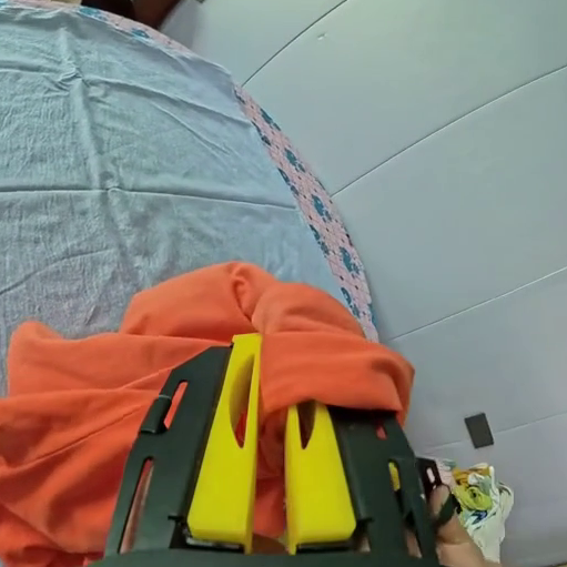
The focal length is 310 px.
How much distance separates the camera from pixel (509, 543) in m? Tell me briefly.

1.340 m from the camera.

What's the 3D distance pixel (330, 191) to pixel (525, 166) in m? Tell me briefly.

About 0.805 m.

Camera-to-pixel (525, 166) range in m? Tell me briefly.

About 0.965 m from the camera.

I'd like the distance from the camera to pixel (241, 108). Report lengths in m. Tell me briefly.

The camera is 1.085 m from pixel (241, 108).

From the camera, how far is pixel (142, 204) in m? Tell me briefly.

Around 0.507 m.

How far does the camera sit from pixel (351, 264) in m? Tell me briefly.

Somewhere near 1.155 m.

